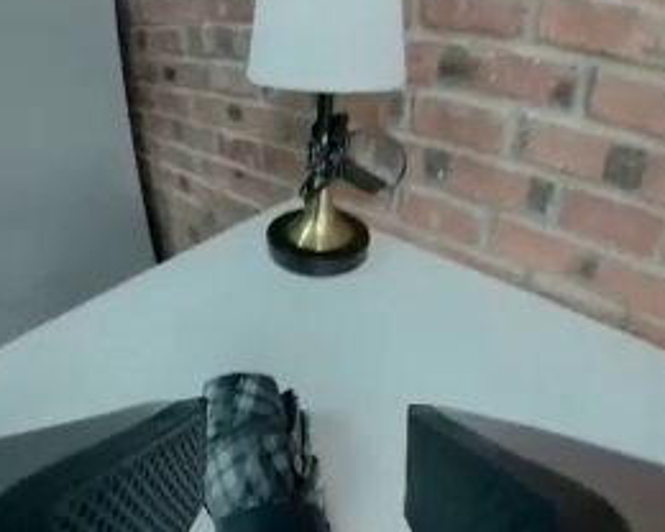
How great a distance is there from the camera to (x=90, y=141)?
0.619m

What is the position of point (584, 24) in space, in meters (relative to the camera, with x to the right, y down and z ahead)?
(0.231, -0.208, 0.276)

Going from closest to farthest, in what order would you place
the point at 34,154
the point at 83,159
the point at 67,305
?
the point at 34,154 → the point at 83,159 → the point at 67,305

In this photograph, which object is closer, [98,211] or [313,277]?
[313,277]

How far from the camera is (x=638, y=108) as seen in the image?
0.938 feet

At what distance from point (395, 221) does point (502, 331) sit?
19.7cm

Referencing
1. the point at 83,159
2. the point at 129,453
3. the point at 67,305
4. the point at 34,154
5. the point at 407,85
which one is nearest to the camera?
the point at 129,453

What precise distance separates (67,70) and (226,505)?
2.259 ft

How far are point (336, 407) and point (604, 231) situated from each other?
31.5 cm

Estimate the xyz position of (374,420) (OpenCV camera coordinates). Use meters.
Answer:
(0.034, 0.125, 0.308)

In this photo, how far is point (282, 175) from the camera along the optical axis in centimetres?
58.8

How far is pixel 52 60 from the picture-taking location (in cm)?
49.6

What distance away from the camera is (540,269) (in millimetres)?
420

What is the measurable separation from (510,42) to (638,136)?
0.150 metres

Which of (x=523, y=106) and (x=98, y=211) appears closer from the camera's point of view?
(x=523, y=106)

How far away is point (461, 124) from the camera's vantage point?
393mm

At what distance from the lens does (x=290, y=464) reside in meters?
0.218

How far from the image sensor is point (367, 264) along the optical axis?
0.467 metres

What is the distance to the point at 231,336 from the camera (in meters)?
0.368

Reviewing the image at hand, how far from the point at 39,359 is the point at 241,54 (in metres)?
0.480

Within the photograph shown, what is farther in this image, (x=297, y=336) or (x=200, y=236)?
(x=200, y=236)

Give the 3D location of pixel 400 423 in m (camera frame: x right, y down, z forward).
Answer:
(0.055, 0.127, 0.307)

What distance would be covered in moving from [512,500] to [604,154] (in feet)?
1.214
